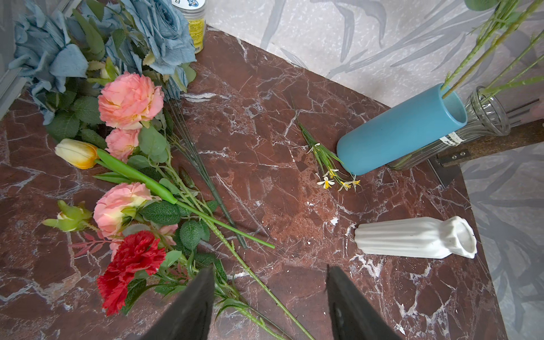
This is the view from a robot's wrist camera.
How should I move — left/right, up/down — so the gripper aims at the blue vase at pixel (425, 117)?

right by 9.6 in, then up by 0.8 in

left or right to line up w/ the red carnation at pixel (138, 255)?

left

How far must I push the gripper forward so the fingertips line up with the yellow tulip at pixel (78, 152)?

~6.7 in

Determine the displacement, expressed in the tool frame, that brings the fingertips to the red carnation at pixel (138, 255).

left by 5.4 in, then down by 3.0 in, then forward by 3.0 in

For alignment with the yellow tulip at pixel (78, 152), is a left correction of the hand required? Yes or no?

yes

